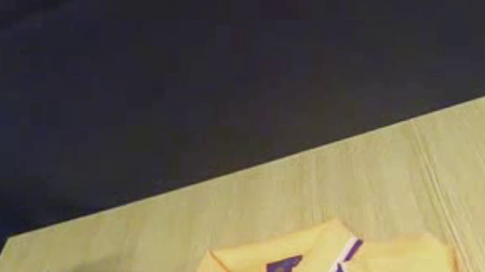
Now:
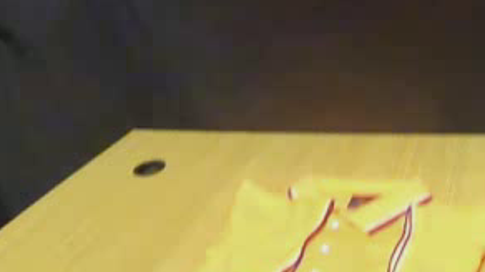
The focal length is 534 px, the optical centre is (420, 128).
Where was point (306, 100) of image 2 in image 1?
[171, 151]
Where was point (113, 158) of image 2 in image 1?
out of view
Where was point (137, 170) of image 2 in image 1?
out of view
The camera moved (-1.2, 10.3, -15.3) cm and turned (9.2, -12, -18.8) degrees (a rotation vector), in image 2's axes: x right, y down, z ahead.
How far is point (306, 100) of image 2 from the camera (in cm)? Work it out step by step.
In image 1: (171, 151)
Lens distortion: too large to triangulate
Depth by eye ≈ 81.2 cm
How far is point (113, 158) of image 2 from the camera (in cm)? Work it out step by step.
In image 1: out of view, so can't triangulate
Depth by eye ≈ 77.5 cm
